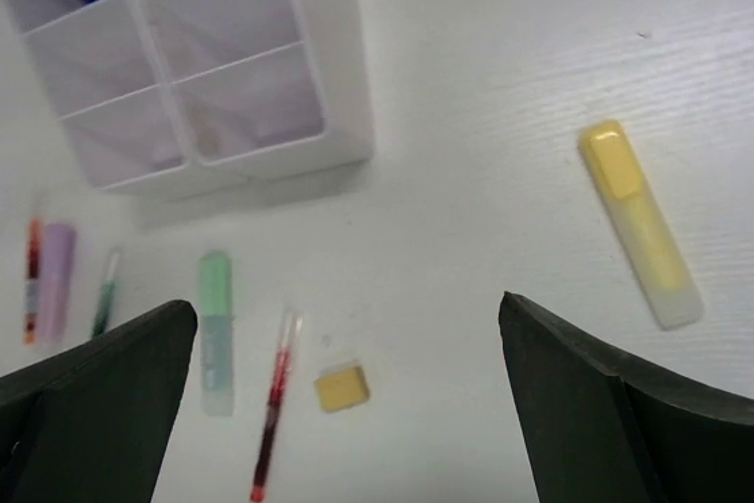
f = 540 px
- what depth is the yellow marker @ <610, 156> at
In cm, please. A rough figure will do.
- Seen from the camera, the yellow marker @ <610, 156> lies at a depth of 29 cm.
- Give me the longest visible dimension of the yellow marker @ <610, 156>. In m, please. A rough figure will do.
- The overall length of the yellow marker @ <610, 156> works out to 0.12 m.
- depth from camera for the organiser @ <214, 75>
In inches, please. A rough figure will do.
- The estimated depth of the organiser @ <214, 75> from the camera is 12 in.
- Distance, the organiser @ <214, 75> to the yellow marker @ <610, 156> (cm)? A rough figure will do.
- Between the organiser @ <214, 75> and the yellow marker @ <610, 156>, the distance is 23 cm.
